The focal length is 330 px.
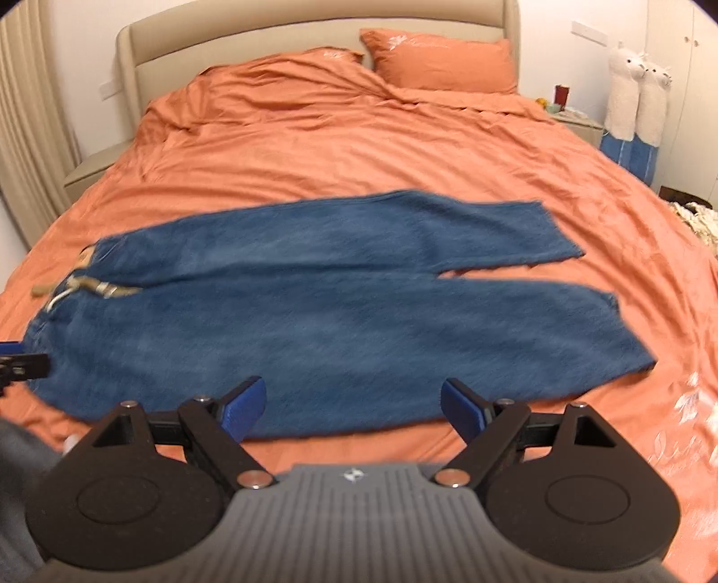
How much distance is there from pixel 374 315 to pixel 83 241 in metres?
0.65

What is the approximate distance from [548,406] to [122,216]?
836 mm

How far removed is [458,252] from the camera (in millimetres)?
472

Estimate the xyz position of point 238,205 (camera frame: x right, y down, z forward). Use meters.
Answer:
(-0.226, -0.183, 0.589)

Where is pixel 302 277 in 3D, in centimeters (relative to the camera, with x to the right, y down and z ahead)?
(-7.0, -3.2, 42.2)

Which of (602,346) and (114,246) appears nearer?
(602,346)

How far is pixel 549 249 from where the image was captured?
0.47 m

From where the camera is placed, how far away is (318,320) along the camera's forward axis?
387 millimetres

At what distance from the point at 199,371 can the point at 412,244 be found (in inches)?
13.45

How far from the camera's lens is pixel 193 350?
1.190 ft

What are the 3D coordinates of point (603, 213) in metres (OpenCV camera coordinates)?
(0.496, -0.179, 0.526)

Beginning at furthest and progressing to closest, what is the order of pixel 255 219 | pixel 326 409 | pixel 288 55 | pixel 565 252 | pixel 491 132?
pixel 288 55 > pixel 491 132 > pixel 255 219 > pixel 565 252 > pixel 326 409

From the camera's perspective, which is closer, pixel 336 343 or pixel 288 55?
pixel 336 343

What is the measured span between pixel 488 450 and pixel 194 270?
486mm

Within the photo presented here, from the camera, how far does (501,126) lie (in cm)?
78.0

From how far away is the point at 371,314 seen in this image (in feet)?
1.27

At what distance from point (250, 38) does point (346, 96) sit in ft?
2.00

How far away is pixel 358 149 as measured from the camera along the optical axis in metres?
0.72

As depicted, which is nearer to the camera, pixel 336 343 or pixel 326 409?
pixel 326 409

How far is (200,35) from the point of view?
100.3 cm

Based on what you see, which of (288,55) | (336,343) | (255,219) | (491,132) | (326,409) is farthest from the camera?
(288,55)

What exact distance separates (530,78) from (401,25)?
72.1 centimetres

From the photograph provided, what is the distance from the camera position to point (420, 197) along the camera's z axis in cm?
55.4
